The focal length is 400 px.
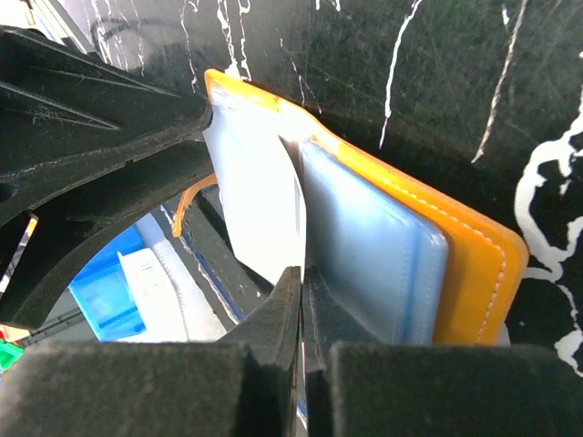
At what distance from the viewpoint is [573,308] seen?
8.3 cm

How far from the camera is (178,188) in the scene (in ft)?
0.64

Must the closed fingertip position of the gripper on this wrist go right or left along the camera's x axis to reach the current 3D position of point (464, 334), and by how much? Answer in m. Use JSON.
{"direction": "right", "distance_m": 0.041}

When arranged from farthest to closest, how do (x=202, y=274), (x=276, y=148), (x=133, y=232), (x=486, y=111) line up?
1. (x=133, y=232)
2. (x=202, y=274)
3. (x=276, y=148)
4. (x=486, y=111)

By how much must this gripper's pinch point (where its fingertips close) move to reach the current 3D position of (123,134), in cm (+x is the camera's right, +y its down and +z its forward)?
(-6.7, -5.2, 0.1)

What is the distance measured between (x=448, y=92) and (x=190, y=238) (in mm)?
291

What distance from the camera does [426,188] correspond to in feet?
0.31

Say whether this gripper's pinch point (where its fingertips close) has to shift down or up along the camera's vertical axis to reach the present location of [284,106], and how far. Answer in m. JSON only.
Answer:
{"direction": "up", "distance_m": 0.060}

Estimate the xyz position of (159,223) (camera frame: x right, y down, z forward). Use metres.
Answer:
(-0.141, 0.005, 0.430)

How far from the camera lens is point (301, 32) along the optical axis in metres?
0.12

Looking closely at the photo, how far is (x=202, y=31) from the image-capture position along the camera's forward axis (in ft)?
0.58

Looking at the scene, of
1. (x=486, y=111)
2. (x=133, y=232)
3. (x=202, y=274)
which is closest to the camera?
(x=486, y=111)

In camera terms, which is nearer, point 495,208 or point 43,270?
point 495,208

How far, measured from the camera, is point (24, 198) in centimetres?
13.9

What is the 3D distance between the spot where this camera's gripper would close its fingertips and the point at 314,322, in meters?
0.06

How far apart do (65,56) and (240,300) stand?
199 millimetres

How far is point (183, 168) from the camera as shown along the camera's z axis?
0.645 ft

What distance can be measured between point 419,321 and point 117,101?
135 mm

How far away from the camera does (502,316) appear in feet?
0.29

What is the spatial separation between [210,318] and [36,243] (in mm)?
243

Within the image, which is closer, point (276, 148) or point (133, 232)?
point (276, 148)

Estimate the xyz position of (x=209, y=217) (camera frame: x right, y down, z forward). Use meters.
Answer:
(-0.059, -0.001, 0.291)

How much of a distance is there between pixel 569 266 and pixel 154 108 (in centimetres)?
14.6

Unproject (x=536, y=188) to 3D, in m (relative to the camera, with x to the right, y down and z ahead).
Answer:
(0.051, -0.006, 0.080)

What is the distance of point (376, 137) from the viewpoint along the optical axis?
0.373 feet

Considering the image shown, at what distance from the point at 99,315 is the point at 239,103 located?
586 mm

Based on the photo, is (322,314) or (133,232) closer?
(322,314)
